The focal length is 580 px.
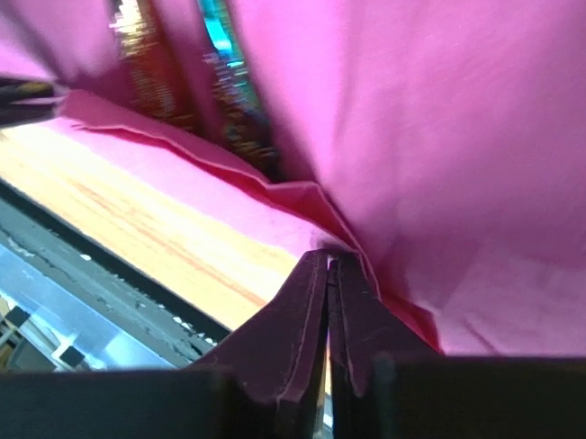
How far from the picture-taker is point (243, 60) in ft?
0.391

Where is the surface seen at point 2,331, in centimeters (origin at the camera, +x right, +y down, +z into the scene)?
(-202.1, 77.8, 418.7)

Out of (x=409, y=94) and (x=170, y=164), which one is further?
(x=170, y=164)

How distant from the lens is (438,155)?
10.5 centimetres

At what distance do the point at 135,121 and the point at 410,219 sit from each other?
0.243 ft

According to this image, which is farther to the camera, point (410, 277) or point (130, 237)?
point (130, 237)

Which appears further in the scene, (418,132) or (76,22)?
(76,22)

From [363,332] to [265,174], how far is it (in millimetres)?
61

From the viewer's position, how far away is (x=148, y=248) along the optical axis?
272 millimetres

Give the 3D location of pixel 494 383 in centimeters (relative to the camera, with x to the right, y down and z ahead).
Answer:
(1.1, 0.9, 3.3)

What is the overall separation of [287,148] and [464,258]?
1.82 inches

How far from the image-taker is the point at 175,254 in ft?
0.835

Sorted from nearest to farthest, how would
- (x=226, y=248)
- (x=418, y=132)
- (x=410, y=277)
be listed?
(x=418, y=132), (x=410, y=277), (x=226, y=248)

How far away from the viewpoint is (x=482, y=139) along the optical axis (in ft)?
0.313

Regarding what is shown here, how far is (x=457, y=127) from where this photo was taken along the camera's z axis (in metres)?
0.097

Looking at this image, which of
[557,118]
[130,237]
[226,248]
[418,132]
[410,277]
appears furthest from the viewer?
[130,237]

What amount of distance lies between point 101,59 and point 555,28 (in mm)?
117

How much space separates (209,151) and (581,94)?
8.8 cm

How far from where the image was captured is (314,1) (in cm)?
9.6

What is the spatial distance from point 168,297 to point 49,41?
0.630ft

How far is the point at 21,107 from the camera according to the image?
0.162 meters

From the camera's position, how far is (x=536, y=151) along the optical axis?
90 mm

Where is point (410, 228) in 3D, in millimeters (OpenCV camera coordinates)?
(25, 2, 124)
